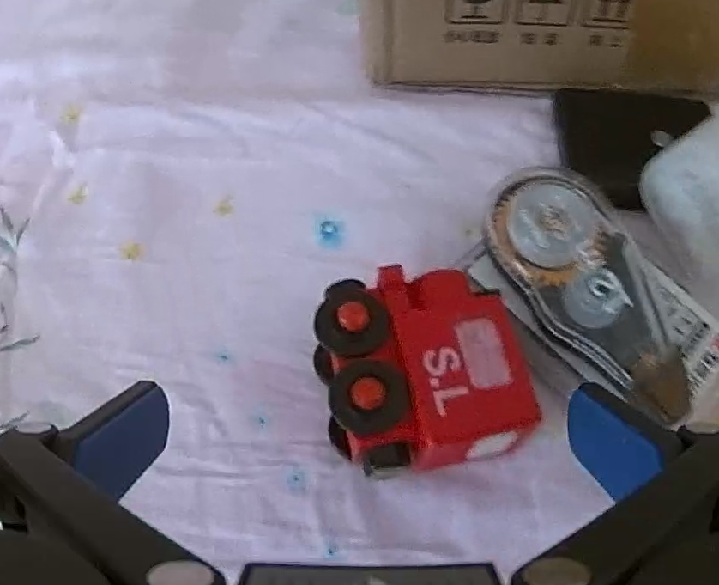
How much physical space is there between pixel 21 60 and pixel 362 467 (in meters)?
0.23

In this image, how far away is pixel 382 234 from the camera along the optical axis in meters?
0.20

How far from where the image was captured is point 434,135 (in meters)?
0.22

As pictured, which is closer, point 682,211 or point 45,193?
point 682,211

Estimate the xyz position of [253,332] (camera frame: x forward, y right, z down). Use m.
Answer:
(0.189, -0.032, 0.012)

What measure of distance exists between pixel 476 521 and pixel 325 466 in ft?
0.14

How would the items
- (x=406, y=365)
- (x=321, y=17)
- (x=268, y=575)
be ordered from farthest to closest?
(x=321, y=17) → (x=406, y=365) → (x=268, y=575)

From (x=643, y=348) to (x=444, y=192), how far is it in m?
0.09

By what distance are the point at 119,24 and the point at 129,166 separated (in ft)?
0.29

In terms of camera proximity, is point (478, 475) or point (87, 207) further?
point (87, 207)

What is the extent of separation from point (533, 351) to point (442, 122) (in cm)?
9.3

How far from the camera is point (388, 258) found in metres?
0.20

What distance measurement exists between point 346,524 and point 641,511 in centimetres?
10.3

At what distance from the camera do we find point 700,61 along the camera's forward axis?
208mm

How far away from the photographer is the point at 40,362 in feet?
0.60

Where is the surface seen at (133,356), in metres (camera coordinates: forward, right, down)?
(0.185, -0.068, 0.020)

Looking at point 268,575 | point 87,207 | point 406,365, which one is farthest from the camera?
point 87,207

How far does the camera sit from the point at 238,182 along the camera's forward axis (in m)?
0.21

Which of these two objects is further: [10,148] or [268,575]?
[10,148]

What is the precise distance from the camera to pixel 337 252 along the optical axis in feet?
0.66

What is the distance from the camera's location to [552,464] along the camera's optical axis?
16.6 cm

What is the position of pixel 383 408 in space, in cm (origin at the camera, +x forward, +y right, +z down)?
(14.8, 0.5, 2.7)

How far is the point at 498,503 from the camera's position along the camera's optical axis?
16.3cm
